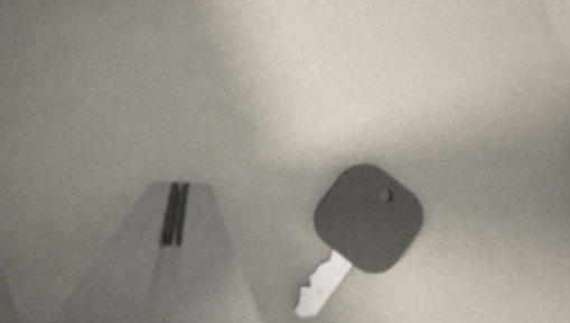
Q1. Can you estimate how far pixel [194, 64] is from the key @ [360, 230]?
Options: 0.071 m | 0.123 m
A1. 0.071 m

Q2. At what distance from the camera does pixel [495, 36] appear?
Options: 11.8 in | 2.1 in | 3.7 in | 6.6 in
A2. 6.6 in

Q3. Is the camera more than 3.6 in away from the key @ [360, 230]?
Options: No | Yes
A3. Yes

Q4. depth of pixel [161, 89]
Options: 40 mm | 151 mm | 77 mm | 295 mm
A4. 151 mm

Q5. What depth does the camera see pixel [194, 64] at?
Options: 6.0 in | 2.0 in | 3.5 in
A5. 6.0 in

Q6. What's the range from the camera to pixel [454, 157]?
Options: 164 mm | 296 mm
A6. 164 mm

